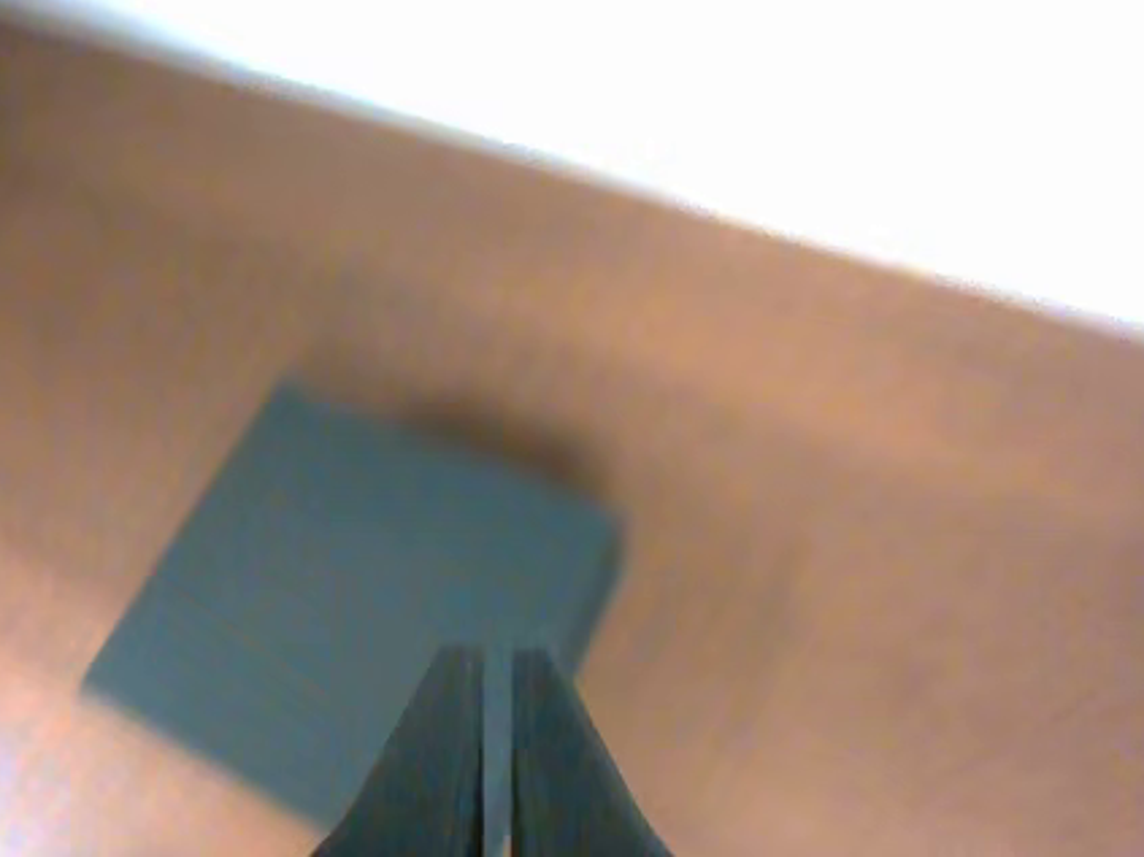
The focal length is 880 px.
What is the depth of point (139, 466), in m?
0.575
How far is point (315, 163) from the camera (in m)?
0.698
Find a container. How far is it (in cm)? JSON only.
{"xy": [347, 612], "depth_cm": 42.1}
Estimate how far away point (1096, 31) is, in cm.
39.9
